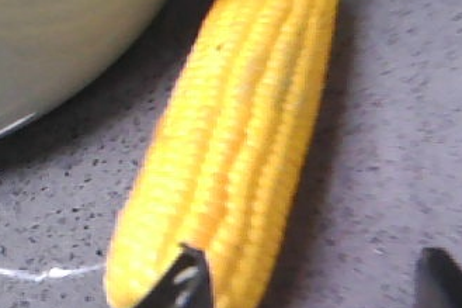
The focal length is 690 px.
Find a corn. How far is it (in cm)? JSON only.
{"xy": [216, 180], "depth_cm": 19.6}
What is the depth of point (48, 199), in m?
0.255
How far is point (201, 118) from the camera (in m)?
0.204
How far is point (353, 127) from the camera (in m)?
0.251
